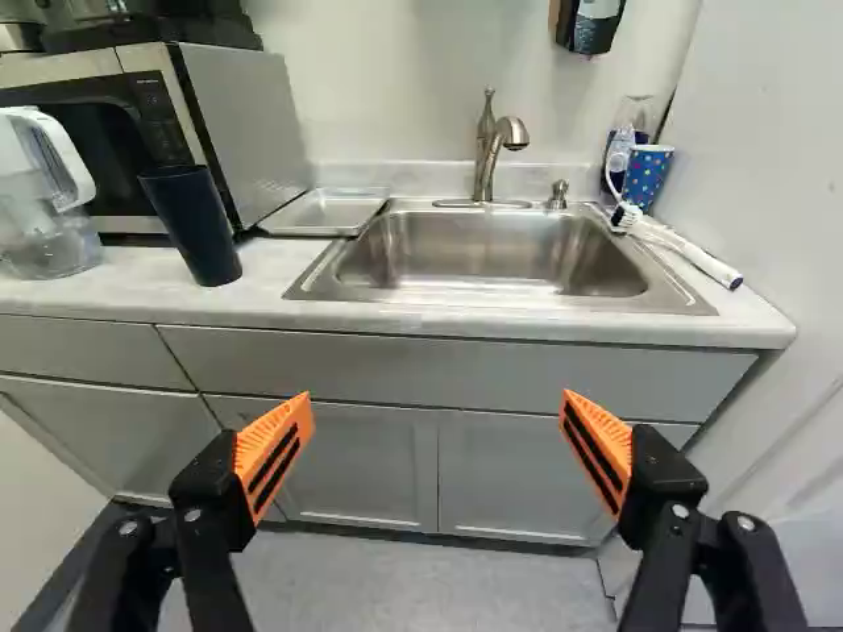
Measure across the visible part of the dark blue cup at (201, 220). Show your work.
Physical size ≈ 7.8 cm
Opposite edges: (169, 235), (224, 210)
Apparent size = √((224 − 169)² + (235 − 210)²) = 60 px
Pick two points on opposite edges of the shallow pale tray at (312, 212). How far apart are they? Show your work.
Physical size ≈ 22.6 cm
Opposite edges: (272, 214), (378, 211)
Apparent size = √((378 − 272)² + (214 − 211)²) = 106 px
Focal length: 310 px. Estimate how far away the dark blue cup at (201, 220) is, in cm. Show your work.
Distance from the camera = focal length × physical size / apparent size = 310 × 7.8 / 60 = 40.3 cm
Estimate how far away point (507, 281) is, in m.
0.797
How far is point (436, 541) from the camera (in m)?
0.836
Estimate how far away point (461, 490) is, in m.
0.634
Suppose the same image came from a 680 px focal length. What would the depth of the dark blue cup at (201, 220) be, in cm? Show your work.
Distance from the camera = focal length × physical size / apparent size = 680 × 7.8 / 60 = 88.4 cm
